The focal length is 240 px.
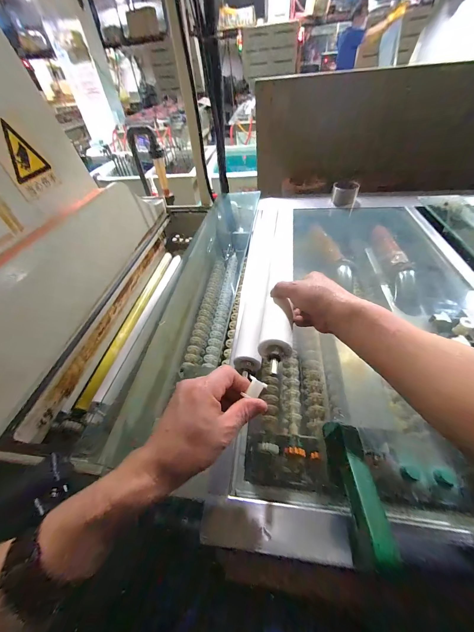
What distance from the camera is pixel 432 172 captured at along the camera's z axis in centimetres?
131.9

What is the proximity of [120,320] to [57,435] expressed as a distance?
334mm

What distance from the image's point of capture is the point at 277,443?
0.489 m

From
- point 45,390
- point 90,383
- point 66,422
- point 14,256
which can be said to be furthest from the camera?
point 90,383

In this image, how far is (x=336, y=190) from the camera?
88.7cm

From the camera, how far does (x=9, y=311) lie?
1.419 feet

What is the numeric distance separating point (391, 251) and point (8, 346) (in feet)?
3.192

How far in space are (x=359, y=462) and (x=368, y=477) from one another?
0.053ft

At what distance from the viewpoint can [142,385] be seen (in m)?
0.541

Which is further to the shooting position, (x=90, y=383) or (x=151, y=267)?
(x=151, y=267)

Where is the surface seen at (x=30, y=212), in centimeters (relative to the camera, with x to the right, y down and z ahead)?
(-42.7, -21.4, 48.9)

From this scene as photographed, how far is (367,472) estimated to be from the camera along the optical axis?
0.259 m

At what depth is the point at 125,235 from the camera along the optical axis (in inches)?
29.53

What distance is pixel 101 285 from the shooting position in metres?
0.675

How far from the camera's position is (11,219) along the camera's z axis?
0.451 meters

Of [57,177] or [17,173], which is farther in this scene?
[57,177]

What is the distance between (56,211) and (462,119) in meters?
1.767

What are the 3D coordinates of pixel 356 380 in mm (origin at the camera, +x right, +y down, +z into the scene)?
(240, 129, 471)

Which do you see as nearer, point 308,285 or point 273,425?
point 308,285

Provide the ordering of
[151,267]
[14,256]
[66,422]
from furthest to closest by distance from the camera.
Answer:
1. [151,267]
2. [66,422]
3. [14,256]

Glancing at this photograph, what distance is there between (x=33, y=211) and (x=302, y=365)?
709 millimetres

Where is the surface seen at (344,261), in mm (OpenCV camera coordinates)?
(310, -159, 682)

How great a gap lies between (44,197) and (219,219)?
2.096ft
